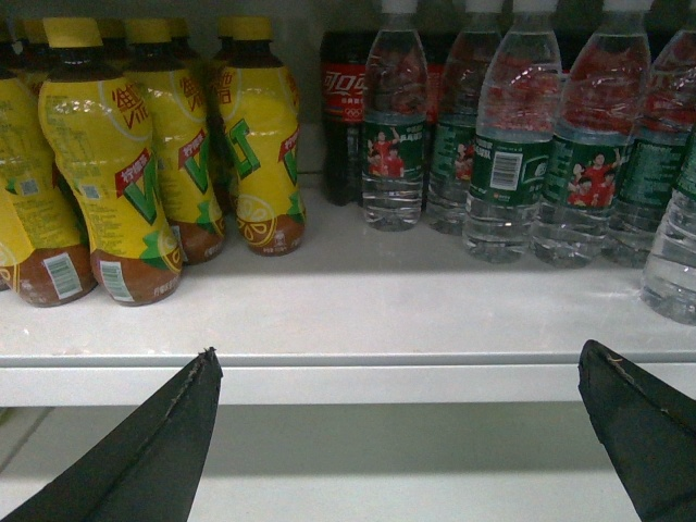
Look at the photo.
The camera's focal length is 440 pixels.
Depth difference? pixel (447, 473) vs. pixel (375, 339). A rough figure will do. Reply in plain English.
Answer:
The offset in depth of pixel (447, 473) relative to pixel (375, 339) is 0.17 metres.
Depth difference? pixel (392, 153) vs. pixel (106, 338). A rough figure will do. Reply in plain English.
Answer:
The offset in depth of pixel (392, 153) relative to pixel (106, 338) is 0.11 metres.
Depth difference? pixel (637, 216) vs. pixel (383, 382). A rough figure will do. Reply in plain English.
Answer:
The offset in depth of pixel (637, 216) relative to pixel (383, 382) is 0.08 metres.
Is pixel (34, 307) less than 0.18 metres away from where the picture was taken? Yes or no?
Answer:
No
